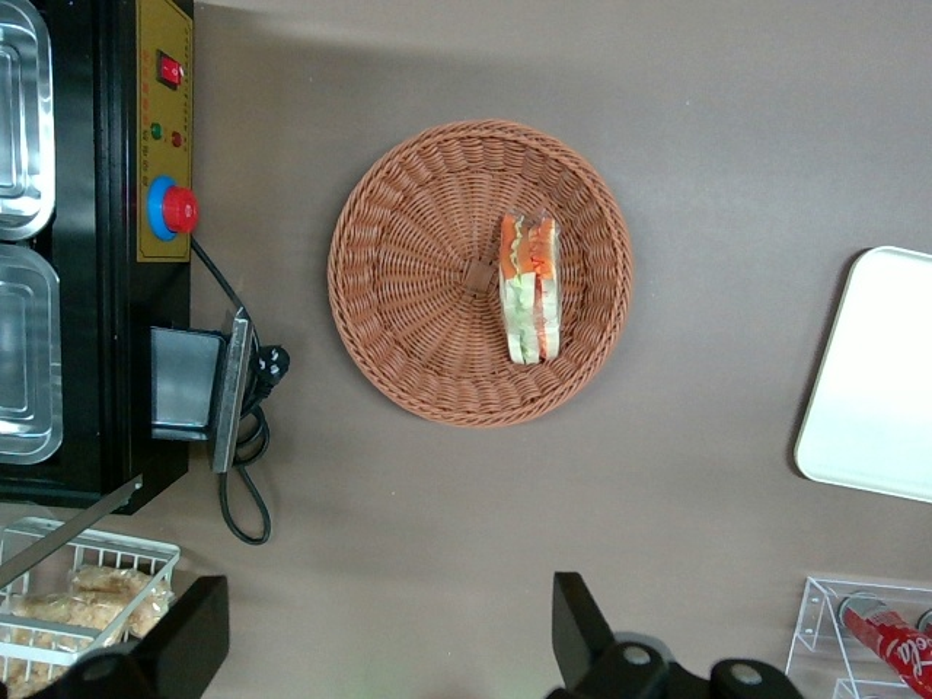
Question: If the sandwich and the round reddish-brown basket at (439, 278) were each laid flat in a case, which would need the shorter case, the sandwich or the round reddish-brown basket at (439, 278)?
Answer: the sandwich

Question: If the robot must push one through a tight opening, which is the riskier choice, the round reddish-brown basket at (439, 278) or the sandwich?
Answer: the round reddish-brown basket

